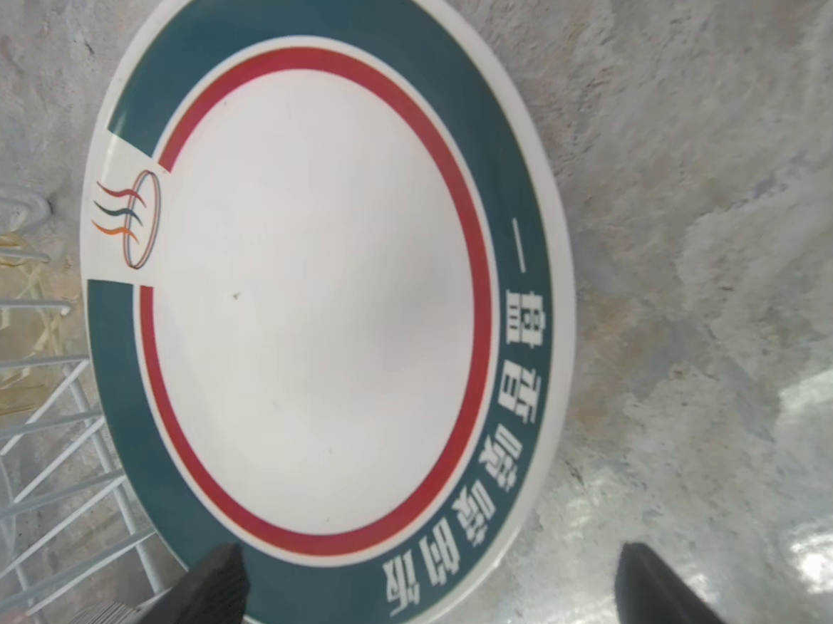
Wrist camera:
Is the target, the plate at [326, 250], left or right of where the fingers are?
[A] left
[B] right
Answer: A
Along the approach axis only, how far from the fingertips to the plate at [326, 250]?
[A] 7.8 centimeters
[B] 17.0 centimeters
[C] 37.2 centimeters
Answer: A
